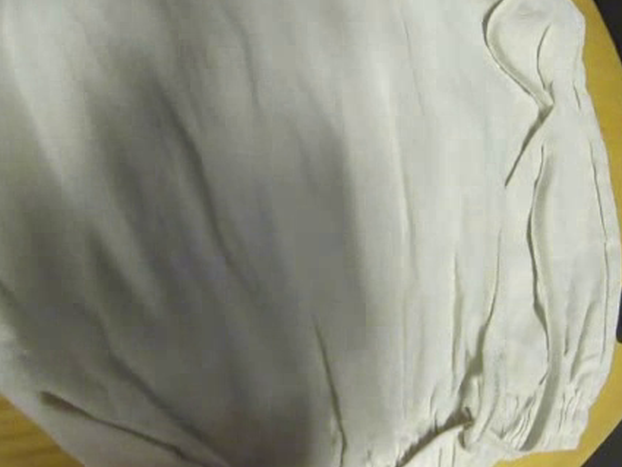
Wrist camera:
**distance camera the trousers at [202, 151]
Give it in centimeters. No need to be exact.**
roughly 13cm

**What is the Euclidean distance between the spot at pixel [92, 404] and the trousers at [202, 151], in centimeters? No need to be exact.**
roughly 9cm

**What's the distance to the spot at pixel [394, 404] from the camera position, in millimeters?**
roughly 161mm

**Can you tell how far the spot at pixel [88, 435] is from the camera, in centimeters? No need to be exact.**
roughly 10cm

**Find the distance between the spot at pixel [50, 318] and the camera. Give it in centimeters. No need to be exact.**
roughly 10cm

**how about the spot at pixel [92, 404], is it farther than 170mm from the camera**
nope

